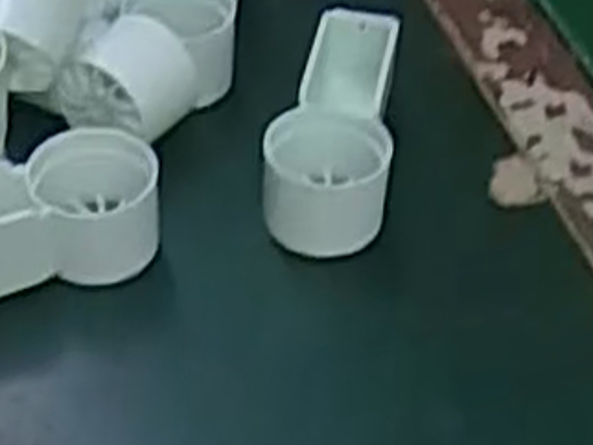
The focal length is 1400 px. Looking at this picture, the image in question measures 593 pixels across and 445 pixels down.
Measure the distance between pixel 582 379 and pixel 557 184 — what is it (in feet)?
0.291

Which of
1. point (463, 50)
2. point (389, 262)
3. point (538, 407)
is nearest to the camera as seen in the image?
point (538, 407)

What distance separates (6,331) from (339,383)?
0.345ft

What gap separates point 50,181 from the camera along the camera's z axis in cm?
44.4

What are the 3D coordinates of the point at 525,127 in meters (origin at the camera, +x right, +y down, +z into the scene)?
(0.084, -0.034, 0.516)

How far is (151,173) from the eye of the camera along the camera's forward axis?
0.438 metres

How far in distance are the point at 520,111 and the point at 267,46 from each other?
96 mm

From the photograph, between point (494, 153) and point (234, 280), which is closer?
point (234, 280)

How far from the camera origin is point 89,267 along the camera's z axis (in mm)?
439

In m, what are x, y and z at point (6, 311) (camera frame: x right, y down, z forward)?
(-0.091, 0.028, 0.433)

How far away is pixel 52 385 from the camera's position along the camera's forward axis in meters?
0.419

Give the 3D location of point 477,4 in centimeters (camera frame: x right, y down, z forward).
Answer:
(7.2, -8.6, 56.4)

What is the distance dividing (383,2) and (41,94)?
0.124 m

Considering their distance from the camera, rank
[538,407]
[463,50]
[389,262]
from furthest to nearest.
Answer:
[463,50] > [389,262] > [538,407]

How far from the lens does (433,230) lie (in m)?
0.478

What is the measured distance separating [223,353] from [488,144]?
5.32 inches

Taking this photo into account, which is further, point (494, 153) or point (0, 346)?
point (494, 153)

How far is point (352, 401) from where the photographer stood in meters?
0.412

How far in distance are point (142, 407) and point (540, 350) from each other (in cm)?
12.4

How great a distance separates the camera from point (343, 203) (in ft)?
1.473

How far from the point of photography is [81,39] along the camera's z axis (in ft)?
1.582

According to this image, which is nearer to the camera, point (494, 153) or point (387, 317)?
point (387, 317)

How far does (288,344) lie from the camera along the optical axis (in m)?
0.429
